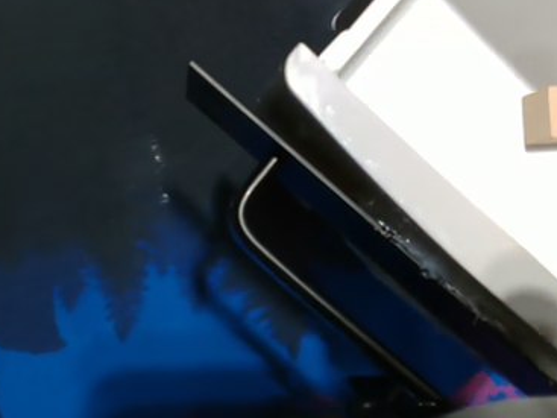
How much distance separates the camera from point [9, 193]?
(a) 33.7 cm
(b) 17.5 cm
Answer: (a) 33.7 cm
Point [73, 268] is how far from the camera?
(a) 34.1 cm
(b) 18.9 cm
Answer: (a) 34.1 cm
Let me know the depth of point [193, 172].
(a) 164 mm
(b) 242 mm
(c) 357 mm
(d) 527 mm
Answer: (c) 357 mm
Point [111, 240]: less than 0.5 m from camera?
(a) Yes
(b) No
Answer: (a) Yes
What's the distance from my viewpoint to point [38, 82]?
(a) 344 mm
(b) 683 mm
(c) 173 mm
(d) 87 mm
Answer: (a) 344 mm
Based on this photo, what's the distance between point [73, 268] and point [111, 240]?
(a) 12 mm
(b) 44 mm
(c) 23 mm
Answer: (c) 23 mm
